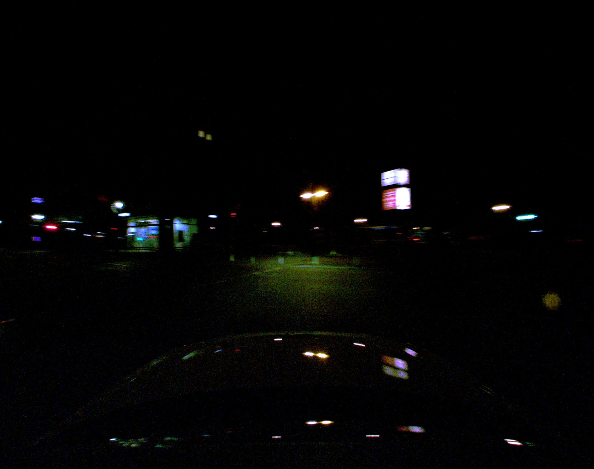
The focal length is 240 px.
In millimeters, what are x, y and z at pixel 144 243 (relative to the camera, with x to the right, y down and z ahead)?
(-17761, 1064, 27876)

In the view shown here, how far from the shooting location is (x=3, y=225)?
5400 centimetres

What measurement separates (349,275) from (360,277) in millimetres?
442

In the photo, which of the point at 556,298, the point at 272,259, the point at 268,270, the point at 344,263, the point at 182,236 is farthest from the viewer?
the point at 182,236

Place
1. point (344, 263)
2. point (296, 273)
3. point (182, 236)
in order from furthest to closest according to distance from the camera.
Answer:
point (182, 236) → point (344, 263) → point (296, 273)

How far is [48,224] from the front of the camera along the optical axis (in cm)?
3716

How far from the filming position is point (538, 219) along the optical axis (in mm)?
31620

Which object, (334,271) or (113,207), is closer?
(334,271)

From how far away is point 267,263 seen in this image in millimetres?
12438

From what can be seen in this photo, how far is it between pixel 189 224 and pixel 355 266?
21215 mm

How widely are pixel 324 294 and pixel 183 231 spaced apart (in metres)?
23.4

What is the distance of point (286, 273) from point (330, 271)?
1905 mm

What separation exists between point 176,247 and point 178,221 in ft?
11.5

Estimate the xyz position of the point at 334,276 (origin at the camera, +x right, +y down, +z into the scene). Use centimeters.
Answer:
(137, 152, 892)

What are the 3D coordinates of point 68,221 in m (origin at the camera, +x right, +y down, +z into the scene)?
(-30.30, -1.67, 31.56)

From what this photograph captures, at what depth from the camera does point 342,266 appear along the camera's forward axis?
10845 millimetres

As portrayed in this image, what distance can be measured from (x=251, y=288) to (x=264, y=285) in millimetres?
583

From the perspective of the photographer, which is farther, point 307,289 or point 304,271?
point 304,271

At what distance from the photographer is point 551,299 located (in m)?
5.67

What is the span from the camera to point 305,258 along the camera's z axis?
14507mm

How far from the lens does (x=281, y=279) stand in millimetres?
8269

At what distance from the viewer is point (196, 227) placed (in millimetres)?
26785

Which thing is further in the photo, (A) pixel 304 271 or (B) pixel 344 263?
(B) pixel 344 263
